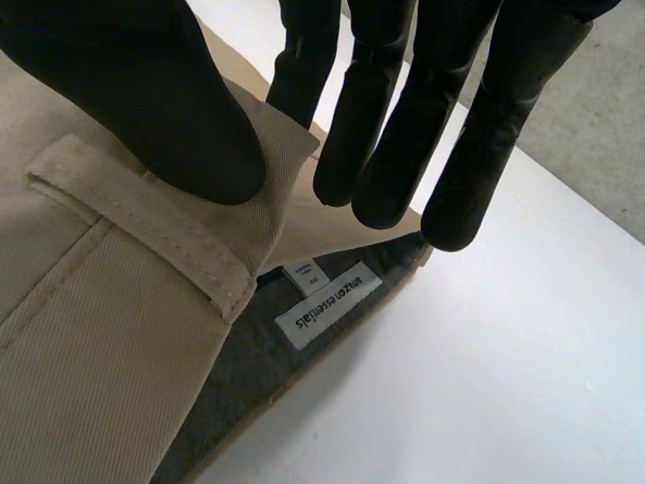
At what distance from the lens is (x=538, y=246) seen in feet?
1.241

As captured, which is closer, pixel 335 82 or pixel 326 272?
pixel 326 272

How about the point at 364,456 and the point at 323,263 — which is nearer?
the point at 364,456

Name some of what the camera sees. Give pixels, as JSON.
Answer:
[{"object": "stiffer waistband", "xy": [136, 224]}]

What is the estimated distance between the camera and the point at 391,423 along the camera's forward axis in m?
0.181

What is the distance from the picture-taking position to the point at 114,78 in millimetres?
62

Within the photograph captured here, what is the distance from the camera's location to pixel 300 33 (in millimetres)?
139

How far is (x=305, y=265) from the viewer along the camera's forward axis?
0.214m

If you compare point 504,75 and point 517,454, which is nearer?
point 504,75

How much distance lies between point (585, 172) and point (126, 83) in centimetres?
61.2

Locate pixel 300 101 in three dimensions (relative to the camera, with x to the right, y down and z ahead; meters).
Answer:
(-0.008, -0.049, 0.148)

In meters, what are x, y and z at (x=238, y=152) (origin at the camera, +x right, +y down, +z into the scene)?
(-0.017, -0.018, 0.085)

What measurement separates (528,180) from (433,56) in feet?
1.424

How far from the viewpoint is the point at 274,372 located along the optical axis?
170 mm

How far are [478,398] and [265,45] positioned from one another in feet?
1.170

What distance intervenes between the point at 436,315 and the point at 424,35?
0.165 metres

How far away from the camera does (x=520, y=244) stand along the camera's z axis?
1.192 ft

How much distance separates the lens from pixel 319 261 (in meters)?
0.221
